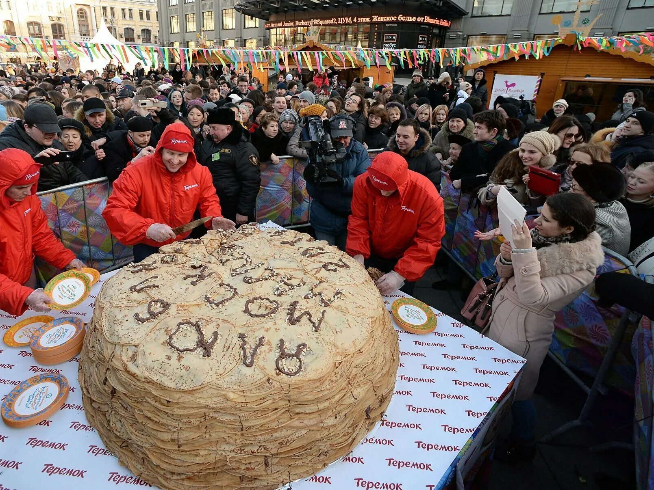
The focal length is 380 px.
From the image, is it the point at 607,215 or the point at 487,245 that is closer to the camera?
the point at 607,215

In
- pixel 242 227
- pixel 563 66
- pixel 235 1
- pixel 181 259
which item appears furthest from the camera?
pixel 235 1

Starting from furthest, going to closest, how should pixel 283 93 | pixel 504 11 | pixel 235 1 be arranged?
pixel 235 1
pixel 504 11
pixel 283 93

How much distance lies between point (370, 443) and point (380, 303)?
31.8 inches

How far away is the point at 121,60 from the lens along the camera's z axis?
479 inches

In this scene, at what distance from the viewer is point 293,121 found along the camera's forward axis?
6.18 meters

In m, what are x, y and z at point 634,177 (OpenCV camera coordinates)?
(2.93, -0.64, 3.88)

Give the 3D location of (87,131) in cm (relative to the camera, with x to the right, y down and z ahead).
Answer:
(-334, -159, 517)

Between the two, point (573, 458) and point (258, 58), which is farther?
point (258, 58)

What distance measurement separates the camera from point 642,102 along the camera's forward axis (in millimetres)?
10612

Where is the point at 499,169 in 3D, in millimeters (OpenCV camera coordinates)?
(1984, -880, 4596)

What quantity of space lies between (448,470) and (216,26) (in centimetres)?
5269

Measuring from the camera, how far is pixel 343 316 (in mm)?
2186

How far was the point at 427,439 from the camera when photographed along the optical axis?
6.97 feet

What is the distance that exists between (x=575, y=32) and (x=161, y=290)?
1644 centimetres

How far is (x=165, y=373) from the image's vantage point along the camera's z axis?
1.74 metres

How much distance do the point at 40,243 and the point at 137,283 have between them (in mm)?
1473

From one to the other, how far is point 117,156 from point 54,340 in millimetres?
2901

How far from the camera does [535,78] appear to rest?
13.5 metres

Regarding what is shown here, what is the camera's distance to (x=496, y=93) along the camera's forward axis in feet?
45.9

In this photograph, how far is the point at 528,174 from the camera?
4290mm

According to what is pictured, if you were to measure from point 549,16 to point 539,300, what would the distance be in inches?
1222

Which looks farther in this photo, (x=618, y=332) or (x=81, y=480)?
(x=618, y=332)
